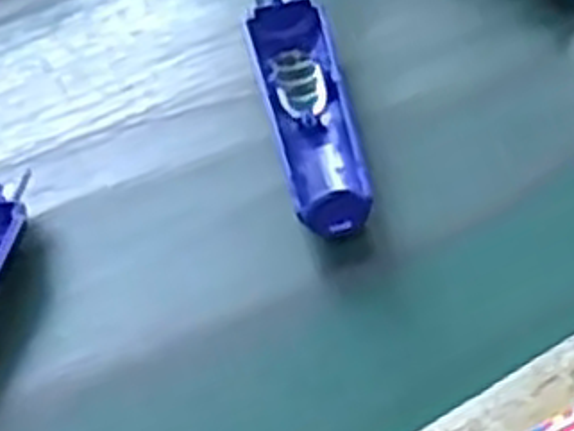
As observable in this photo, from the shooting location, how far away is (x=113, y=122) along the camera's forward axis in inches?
23.49

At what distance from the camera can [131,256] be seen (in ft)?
1.730

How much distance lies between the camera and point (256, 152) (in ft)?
1.834

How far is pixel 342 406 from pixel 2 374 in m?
0.127

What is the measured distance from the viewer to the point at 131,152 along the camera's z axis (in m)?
0.578

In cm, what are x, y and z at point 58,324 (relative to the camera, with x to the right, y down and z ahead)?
(-8.8, 4.3, 50.5)

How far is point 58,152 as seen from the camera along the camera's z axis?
0.587 meters

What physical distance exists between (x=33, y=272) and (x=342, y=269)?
4.96 inches

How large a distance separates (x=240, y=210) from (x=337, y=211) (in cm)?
5.1

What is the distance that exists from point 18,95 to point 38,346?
0.169m

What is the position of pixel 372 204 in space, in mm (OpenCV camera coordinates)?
(36, -5, 527)

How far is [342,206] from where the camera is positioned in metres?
0.506

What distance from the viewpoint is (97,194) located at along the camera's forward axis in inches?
22.01

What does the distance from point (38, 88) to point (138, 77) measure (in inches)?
1.91

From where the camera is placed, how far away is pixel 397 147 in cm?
54.7

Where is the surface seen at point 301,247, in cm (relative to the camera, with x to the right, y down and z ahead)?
(0.6, 1.3, 51.9)

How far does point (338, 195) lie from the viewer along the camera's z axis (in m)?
0.507
